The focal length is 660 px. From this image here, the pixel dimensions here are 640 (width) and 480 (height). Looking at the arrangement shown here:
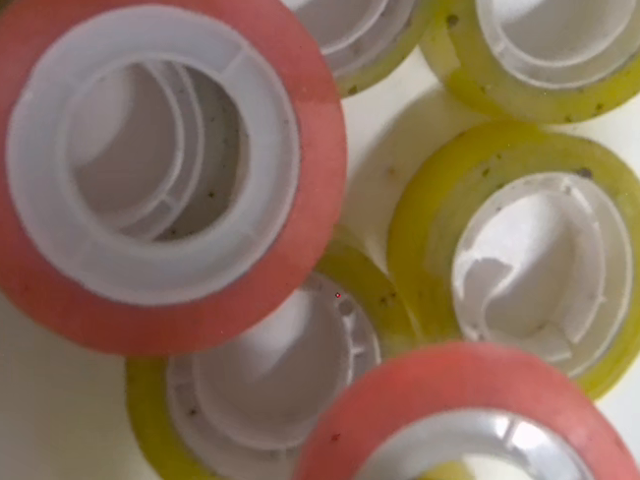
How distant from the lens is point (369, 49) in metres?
0.111

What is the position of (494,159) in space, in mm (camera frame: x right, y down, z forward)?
(31, -14, 115)

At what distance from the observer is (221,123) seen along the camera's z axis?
0.100 metres

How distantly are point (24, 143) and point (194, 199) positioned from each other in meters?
0.025

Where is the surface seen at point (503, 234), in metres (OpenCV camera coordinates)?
(0.035, -0.002, 0.128)

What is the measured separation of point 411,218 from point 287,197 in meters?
0.035

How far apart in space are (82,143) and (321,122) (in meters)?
0.036

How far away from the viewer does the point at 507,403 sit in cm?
9.0

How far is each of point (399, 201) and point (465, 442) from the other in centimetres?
4.9

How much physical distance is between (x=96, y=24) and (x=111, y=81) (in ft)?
0.043

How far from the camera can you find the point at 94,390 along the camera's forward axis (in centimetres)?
12.5

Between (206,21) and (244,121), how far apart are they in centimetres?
1.4

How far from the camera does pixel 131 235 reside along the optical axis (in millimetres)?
99

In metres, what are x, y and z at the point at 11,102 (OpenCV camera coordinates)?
(-0.041, -0.017, 0.087)

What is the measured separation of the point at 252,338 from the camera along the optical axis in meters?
0.124

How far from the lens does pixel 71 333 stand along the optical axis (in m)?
0.095

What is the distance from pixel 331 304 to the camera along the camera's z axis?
0.123 metres

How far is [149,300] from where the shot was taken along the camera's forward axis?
0.096 metres
